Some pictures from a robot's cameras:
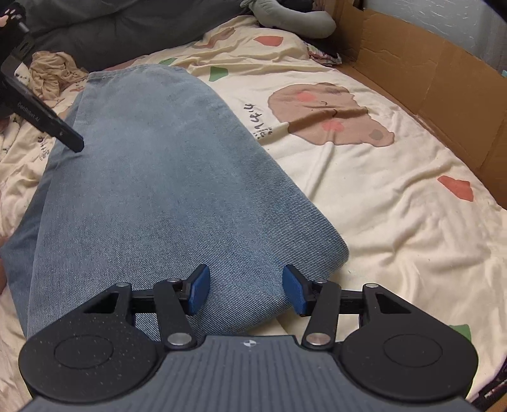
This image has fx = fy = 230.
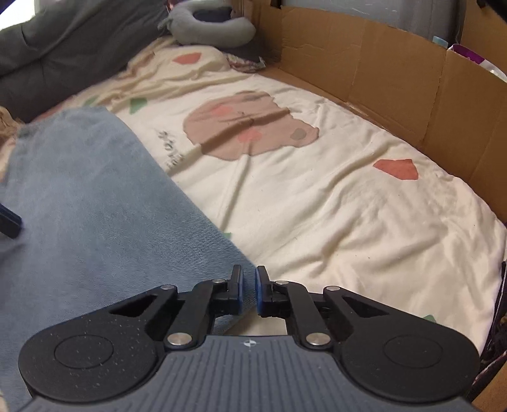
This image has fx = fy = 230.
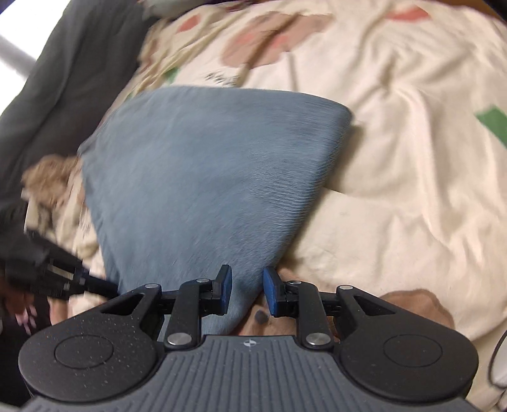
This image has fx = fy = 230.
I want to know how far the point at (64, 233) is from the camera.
45.7 cm

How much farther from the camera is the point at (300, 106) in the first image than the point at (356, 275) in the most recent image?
21.3 cm

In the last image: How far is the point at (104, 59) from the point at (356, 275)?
91.6 cm

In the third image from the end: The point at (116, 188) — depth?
21.1 cm

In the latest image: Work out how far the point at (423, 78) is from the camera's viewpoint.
16.5 cm

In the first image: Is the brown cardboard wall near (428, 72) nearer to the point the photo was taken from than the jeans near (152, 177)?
Nope

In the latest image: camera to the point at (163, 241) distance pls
22.4 cm

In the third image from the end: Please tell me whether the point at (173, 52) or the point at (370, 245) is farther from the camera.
The point at (173, 52)

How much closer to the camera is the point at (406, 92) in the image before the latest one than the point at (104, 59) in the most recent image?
23.8 cm

